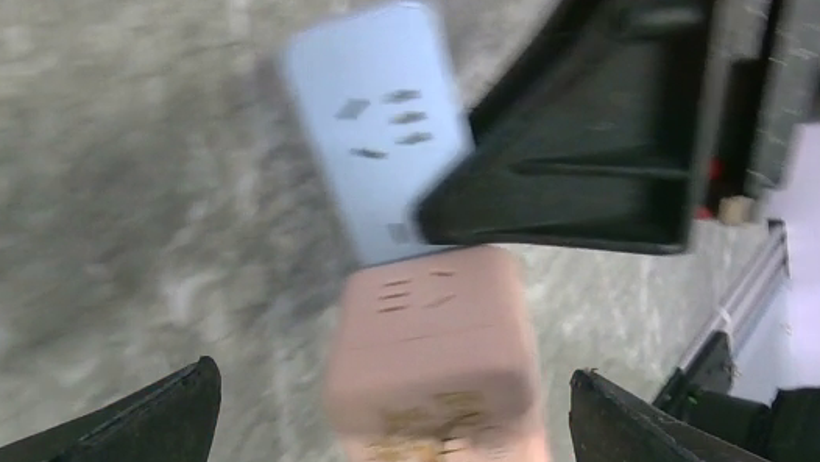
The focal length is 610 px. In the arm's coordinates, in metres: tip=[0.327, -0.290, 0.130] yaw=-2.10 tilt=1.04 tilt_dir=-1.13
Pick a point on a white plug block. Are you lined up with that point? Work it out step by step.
White plug block: pixel (368, 77)
Going straight down, the gripper lands at: (370, 375)
Gap right in the image ≈ 0.010 m
Gap up in the image ≈ 0.079 m
Image right, in the arm's axes = (cos(yaw), sin(yaw)) = (cos(-2.10), sin(-2.10)) = (-0.505, -0.863)
Image up, in the arm's axes = (-sin(yaw), cos(yaw)) = (0.863, -0.505)
Move = gap right × image right + gap up × image up = 0.010 × (-0.505, -0.863) + 0.079 × (0.863, -0.505) = (0.063, -0.049) m
New position = tip + move = (0.327, -0.290) + (0.063, -0.049) = (0.390, -0.339) m
Distance to move = √(0.063² + (-0.049)²) = 0.080 m
Lined up (within 0.02 m)? 0.080 ≥ 0.02, so no
